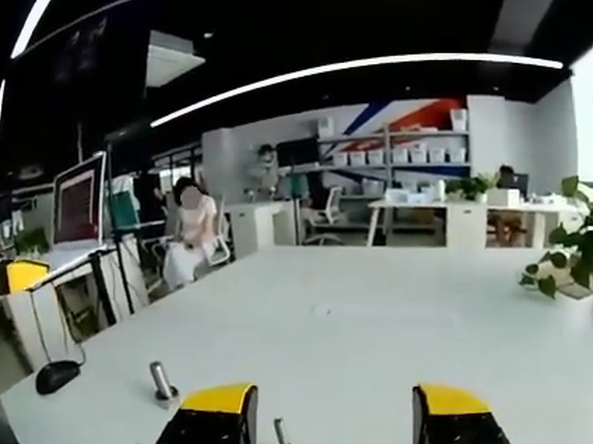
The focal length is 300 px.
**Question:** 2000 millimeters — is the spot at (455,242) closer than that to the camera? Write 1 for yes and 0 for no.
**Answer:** 0

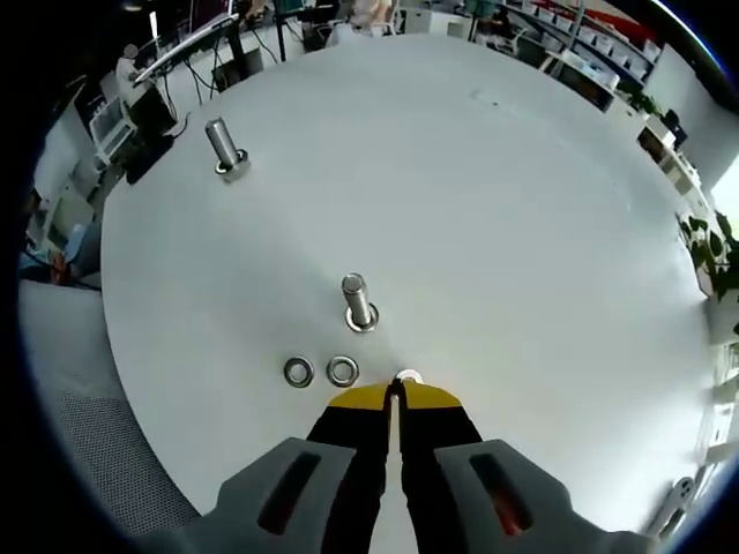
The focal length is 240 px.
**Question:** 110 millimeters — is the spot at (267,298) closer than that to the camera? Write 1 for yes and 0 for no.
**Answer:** 0

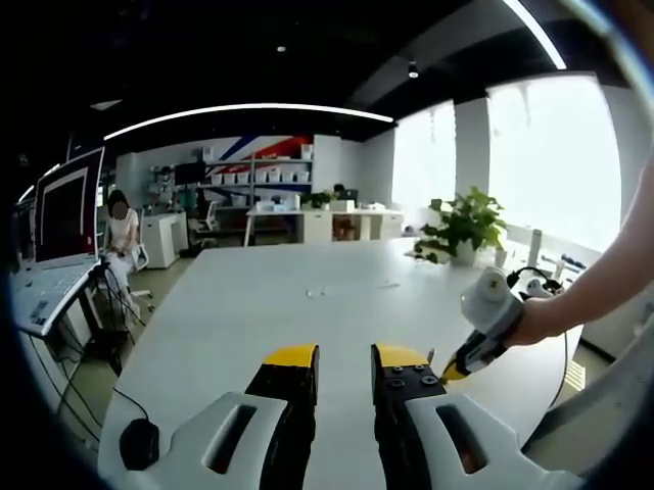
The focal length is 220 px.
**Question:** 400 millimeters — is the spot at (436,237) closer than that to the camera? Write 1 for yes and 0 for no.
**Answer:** 0

